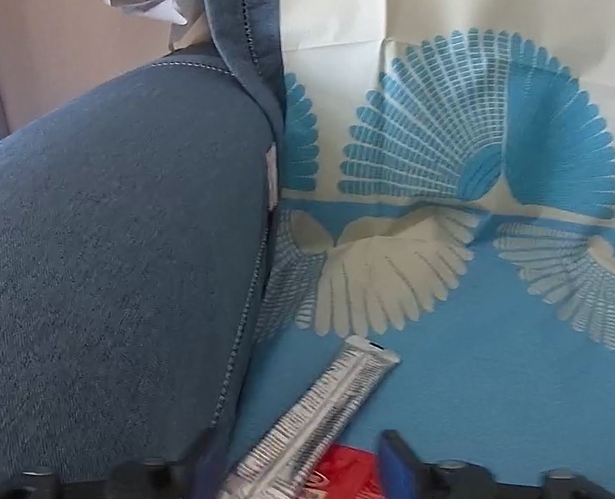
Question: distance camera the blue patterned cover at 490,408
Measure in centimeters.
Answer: 29.3

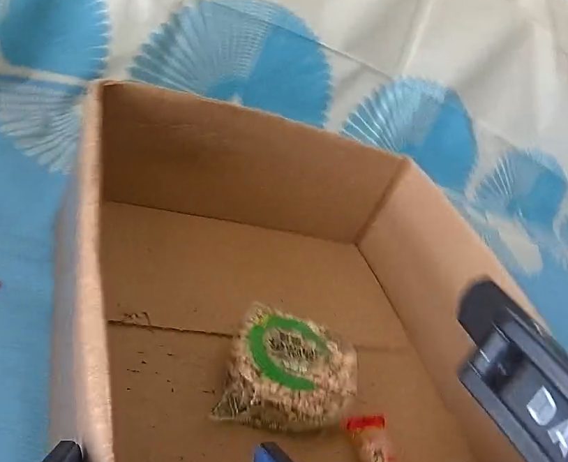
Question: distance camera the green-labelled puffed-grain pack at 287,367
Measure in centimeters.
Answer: 28.9

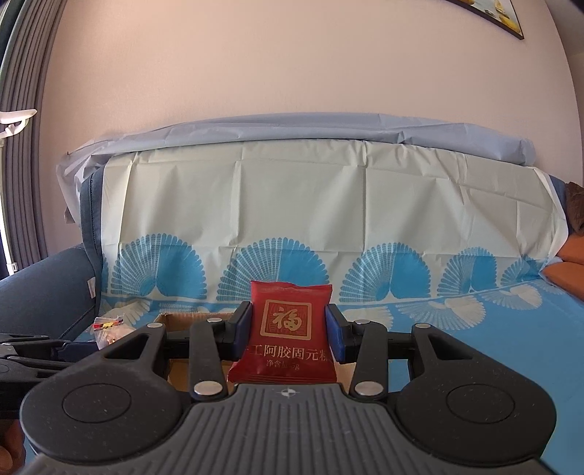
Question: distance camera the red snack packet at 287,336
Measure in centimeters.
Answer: 11.4

